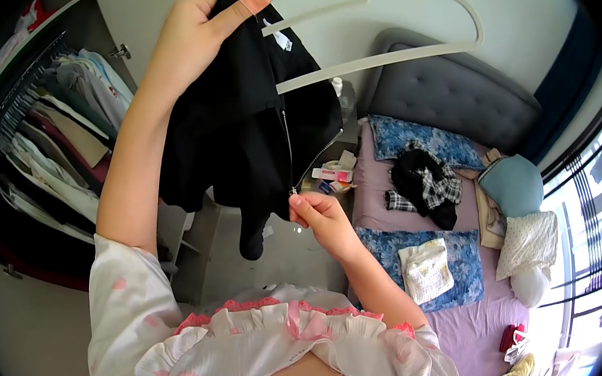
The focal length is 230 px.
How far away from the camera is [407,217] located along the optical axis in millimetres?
1089

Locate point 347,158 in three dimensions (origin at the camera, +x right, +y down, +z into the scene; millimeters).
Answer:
(291, -188, 1395)

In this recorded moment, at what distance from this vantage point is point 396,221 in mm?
1076

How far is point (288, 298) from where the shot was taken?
334 millimetres

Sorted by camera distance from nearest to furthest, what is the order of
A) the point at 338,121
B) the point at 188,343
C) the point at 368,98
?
1. the point at 188,343
2. the point at 338,121
3. the point at 368,98

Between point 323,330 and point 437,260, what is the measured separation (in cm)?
80.8

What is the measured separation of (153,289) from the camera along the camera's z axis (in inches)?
7.70

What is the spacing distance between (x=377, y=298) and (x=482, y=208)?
1270 mm

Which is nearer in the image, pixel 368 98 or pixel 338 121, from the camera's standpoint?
pixel 338 121

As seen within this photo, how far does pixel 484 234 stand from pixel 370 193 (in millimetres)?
794

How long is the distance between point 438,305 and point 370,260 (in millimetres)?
835

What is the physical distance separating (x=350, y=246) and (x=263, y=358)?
0.18 metres

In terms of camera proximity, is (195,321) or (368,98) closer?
(195,321)

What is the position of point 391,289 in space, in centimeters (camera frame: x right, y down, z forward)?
(14.2, 15.6, 30.5)

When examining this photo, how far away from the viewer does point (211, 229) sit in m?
1.43

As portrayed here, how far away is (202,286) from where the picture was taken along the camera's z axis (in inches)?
48.64

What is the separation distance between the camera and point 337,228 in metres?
0.29

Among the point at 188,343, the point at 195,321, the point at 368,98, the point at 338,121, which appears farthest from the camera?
the point at 368,98

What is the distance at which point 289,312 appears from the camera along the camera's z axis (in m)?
0.24

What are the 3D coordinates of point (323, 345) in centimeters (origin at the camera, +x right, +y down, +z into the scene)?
(2.7, 17.9, 20.9)

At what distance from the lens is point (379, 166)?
3.960 ft

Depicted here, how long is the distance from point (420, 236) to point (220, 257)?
125.4 cm
